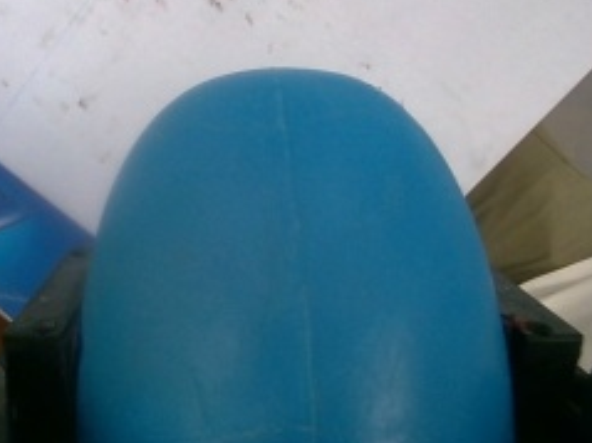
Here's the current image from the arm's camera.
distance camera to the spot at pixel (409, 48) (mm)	402
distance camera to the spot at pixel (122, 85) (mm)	379
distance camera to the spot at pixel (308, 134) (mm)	84
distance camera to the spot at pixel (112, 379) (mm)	67
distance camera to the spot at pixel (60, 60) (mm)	370
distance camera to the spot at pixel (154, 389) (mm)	64
